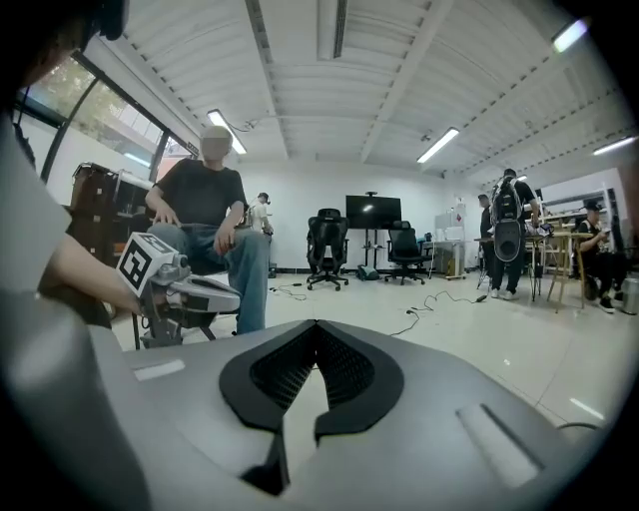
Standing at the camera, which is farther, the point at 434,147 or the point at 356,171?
the point at 356,171

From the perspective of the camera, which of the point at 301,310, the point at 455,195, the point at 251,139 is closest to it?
the point at 301,310

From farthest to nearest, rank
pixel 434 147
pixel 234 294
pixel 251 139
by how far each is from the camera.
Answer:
pixel 251 139, pixel 434 147, pixel 234 294

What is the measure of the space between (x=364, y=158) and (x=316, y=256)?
9.137 feet

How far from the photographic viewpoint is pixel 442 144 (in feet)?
6.32

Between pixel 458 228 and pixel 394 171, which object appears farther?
pixel 394 171

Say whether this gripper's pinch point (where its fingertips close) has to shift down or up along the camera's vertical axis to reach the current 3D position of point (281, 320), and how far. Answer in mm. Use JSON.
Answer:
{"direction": "down", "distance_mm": 478}

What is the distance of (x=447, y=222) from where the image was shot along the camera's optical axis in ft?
9.85

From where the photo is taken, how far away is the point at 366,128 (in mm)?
2432

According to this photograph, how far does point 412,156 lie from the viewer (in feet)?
9.96

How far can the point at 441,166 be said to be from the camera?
126.92 inches

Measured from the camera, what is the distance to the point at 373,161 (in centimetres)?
343.0

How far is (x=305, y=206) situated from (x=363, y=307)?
8.865 feet

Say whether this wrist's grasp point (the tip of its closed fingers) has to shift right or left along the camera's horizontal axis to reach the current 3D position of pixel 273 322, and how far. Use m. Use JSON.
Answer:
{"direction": "left", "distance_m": 0.330}

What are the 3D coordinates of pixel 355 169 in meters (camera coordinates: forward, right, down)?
(3.430, 0.919, -2.038)

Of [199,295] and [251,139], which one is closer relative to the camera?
[199,295]

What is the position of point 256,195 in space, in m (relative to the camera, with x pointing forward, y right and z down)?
(3.387, -1.530, -1.358)

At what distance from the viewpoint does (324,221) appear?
6.670 feet

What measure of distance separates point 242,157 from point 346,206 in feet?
9.67

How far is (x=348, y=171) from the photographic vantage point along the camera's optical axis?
11.242 feet

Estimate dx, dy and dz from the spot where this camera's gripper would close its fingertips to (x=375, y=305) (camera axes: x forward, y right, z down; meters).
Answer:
(1.285, 0.570, 0.493)

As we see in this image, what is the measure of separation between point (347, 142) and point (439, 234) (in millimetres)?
2796

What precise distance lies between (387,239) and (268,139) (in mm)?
3473

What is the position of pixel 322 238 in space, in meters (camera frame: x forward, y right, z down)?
(2.063, 0.054, -0.178)

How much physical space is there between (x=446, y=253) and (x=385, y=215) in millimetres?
1833

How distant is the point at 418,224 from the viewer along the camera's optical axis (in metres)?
3.42

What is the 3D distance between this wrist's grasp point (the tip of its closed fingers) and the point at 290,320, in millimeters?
1102
